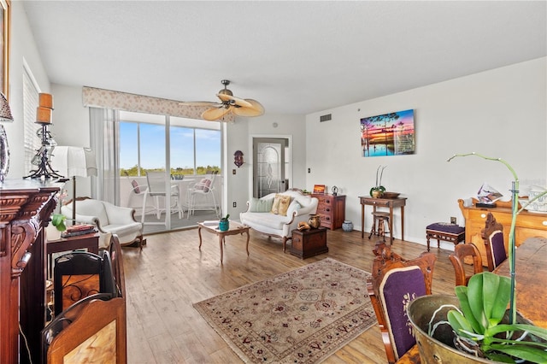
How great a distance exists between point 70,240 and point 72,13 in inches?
81.7

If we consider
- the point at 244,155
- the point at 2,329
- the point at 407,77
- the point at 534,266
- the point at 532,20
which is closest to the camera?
the point at 2,329

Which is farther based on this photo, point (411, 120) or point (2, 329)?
point (411, 120)

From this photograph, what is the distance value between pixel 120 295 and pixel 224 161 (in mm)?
4943

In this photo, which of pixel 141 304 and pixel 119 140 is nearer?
pixel 141 304

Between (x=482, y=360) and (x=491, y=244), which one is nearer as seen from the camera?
(x=482, y=360)

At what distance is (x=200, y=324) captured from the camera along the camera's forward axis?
2.25m

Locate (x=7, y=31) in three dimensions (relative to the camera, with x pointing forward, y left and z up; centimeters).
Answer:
(184, 182, 103)

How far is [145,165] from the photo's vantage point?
5922mm

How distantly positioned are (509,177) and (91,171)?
531 centimetres

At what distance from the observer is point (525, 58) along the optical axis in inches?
132

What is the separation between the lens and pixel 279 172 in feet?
21.8

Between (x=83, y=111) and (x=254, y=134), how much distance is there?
330cm

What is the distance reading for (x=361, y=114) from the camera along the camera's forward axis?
213 inches

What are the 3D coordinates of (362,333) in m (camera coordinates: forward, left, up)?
(2.13, -0.71, -1.20)

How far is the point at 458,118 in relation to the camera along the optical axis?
13.4ft

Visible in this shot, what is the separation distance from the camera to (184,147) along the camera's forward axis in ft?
20.8

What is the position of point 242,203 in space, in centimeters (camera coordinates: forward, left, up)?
(632, 73, -51)

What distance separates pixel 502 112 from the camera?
12.0 feet

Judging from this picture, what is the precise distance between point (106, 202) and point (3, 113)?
372 centimetres

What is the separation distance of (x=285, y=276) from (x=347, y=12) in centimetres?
279

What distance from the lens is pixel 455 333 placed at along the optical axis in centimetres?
62

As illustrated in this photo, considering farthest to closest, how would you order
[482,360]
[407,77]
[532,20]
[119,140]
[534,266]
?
1. [119,140]
2. [407,77]
3. [532,20]
4. [534,266]
5. [482,360]
